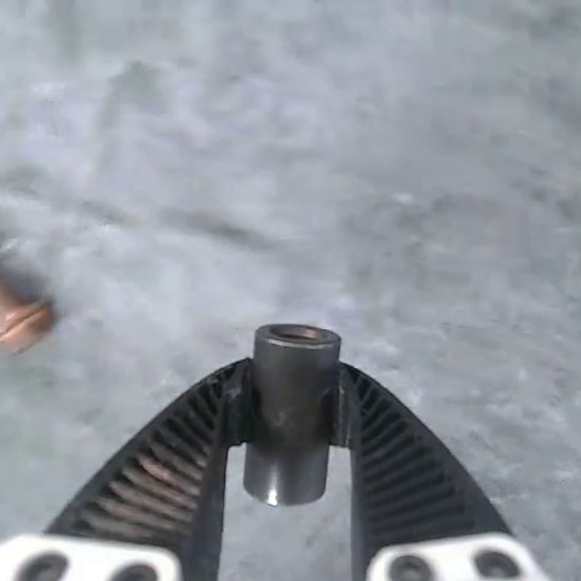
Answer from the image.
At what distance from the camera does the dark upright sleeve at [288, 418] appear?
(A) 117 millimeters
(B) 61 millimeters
(A) 117 millimeters
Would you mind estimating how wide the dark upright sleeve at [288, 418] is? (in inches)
0.7 inches
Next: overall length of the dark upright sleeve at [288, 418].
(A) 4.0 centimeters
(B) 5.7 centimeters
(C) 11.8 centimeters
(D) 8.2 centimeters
(A) 4.0 centimeters
